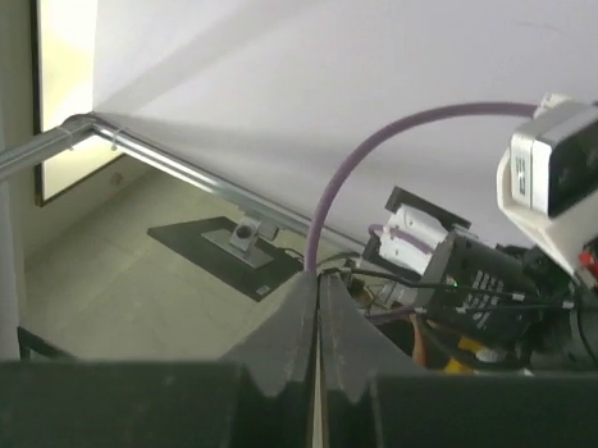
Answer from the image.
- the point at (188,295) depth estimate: 3.32 metres
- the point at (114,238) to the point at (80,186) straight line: 0.42 metres
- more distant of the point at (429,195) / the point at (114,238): the point at (114,238)
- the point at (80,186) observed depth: 3.46 metres
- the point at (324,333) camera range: 0.09 metres
